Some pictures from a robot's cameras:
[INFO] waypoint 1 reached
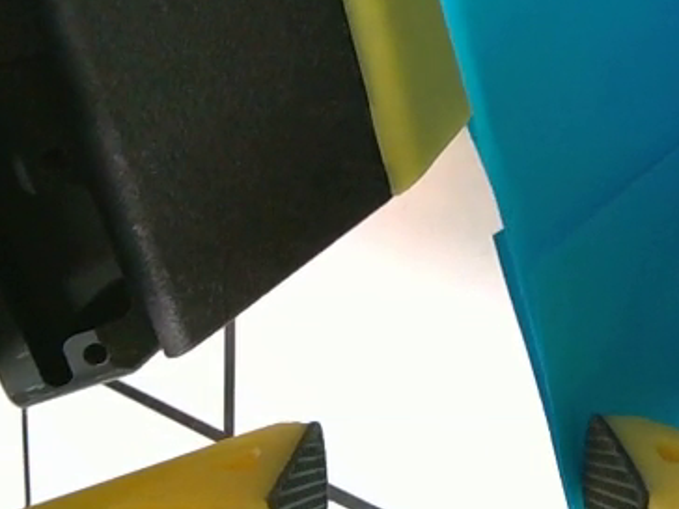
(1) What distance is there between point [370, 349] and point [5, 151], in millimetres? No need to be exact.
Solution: 81
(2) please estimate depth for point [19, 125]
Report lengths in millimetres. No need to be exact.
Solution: 89
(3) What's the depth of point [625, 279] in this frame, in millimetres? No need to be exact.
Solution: 86
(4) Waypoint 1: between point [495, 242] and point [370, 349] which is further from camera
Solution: point [370, 349]
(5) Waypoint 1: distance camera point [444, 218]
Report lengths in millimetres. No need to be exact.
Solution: 132
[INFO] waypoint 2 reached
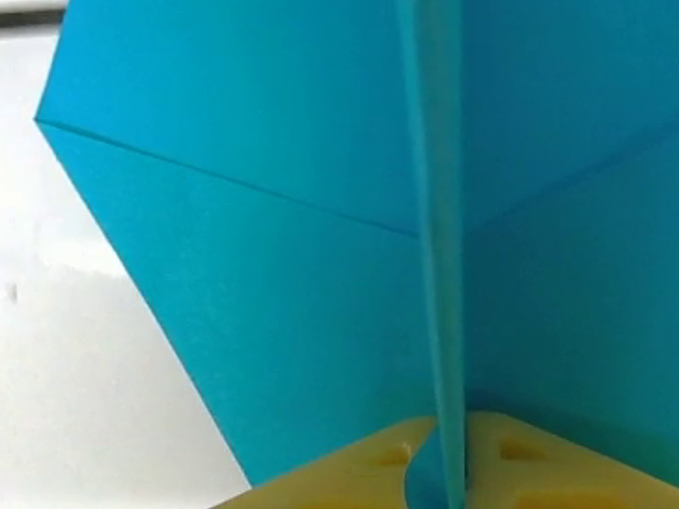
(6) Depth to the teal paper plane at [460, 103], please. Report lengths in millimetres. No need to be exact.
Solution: 97
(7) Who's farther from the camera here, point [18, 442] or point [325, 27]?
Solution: point [18, 442]
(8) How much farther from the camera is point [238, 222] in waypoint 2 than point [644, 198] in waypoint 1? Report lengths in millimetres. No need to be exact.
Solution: 21
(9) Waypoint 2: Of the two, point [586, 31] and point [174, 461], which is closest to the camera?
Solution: point [586, 31]
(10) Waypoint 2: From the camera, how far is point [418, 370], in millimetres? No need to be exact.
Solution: 102
